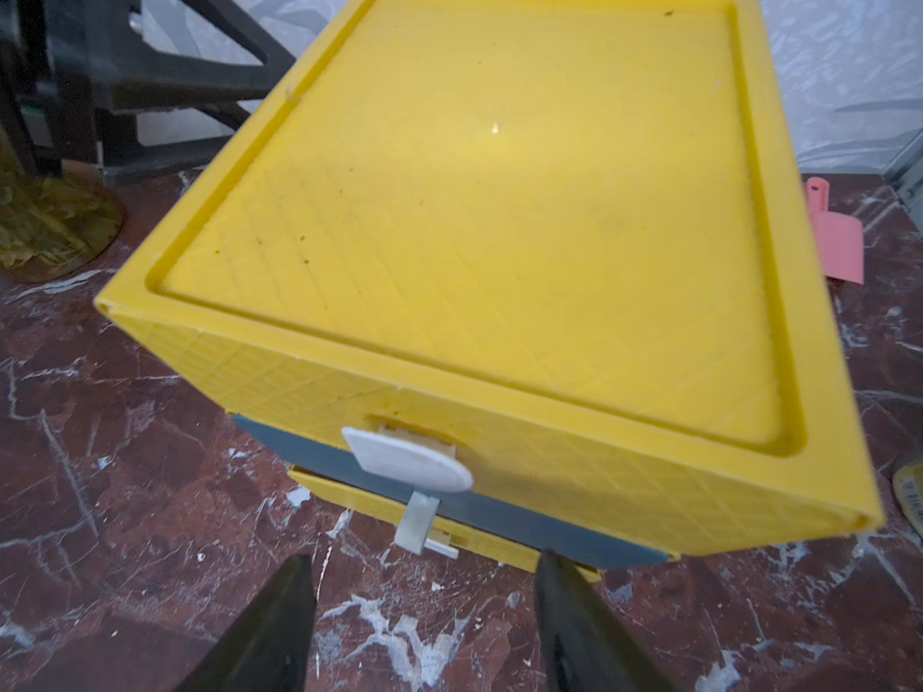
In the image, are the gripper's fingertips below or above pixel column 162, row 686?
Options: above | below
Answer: above
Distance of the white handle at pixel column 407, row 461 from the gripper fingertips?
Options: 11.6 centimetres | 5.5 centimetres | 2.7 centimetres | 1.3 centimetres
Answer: 2.7 centimetres
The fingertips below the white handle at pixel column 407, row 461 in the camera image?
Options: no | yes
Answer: yes
